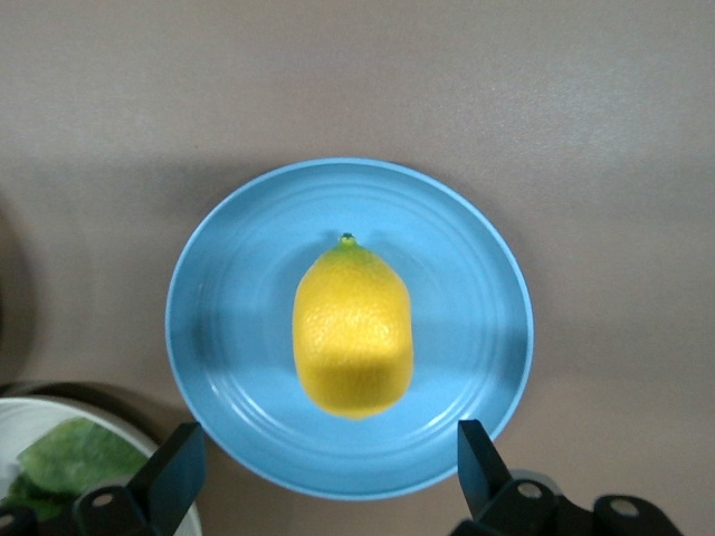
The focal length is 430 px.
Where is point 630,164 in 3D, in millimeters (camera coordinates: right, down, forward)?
(142, -55, 225)

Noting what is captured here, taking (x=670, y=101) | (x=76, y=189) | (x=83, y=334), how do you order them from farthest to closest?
(x=83, y=334)
(x=76, y=189)
(x=670, y=101)

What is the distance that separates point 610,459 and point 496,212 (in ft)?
0.57

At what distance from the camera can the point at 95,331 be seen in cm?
27.1

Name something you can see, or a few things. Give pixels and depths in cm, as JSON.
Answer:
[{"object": "lemon", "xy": [352, 335], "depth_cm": 19.2}]

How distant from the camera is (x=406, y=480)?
0.26 meters

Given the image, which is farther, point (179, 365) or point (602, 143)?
point (179, 365)

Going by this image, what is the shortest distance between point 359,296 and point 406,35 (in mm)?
135

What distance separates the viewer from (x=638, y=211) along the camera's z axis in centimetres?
23.0

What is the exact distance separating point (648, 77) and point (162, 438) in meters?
0.35

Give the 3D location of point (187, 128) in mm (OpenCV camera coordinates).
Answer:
(-95, -78, 237)

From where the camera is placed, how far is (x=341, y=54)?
8.73 inches

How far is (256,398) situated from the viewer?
0.859 feet

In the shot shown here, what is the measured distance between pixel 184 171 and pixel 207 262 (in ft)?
0.18

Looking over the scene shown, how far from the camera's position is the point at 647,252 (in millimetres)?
235

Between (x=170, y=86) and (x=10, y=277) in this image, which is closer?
(x=170, y=86)

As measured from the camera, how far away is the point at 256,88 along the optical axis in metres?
0.23

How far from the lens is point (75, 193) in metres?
0.25
